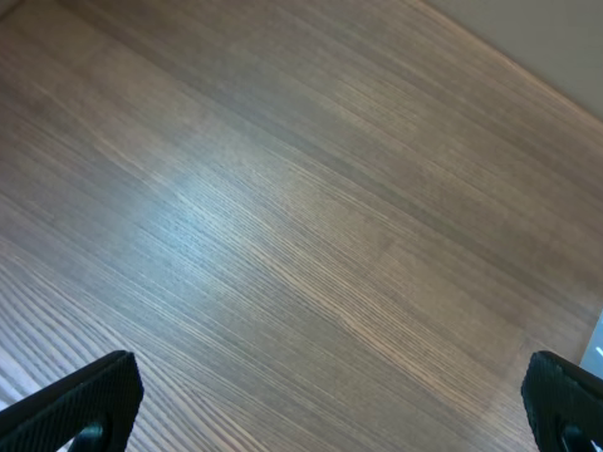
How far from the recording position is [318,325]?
0.38m

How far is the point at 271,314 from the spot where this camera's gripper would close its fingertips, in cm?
29.5

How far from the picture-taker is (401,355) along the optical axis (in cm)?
37.8

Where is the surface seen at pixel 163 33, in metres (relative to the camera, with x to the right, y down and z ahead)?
(-0.151, -0.213, 0.461)

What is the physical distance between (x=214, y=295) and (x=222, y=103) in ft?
0.67

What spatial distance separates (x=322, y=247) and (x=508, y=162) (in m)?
0.23

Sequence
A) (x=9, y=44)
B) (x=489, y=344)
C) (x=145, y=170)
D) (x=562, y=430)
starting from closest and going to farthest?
(x=562, y=430) → (x=489, y=344) → (x=145, y=170) → (x=9, y=44)

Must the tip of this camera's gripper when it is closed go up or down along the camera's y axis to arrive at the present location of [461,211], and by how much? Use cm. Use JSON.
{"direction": "up", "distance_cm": 4.9}

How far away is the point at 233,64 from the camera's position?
45.6 centimetres

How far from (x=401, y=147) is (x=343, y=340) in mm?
214

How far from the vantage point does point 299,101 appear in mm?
447

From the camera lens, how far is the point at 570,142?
452 millimetres

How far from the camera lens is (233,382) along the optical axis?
366 millimetres

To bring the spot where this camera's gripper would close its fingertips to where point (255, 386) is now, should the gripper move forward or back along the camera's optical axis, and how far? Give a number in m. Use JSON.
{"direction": "forward", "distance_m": 0.271}

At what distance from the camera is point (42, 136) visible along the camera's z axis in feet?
1.38

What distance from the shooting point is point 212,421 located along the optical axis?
356 millimetres

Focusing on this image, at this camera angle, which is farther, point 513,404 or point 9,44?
point 9,44

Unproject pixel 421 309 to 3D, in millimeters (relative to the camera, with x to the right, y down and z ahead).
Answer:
(118, 82, 391)

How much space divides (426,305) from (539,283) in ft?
0.42

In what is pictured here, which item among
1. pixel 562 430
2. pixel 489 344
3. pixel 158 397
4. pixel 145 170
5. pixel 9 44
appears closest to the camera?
pixel 562 430

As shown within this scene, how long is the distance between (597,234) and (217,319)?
412 millimetres

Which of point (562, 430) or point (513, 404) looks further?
point (513, 404)

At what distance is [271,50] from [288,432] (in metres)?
0.39

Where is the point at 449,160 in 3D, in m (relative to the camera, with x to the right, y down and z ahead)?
(0.163, -0.073, 0.437)

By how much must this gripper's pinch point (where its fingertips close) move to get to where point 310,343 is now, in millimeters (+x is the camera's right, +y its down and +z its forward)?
(2, 75, 283)

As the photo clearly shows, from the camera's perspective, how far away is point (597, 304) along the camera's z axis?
1.313 feet

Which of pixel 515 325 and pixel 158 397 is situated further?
pixel 515 325
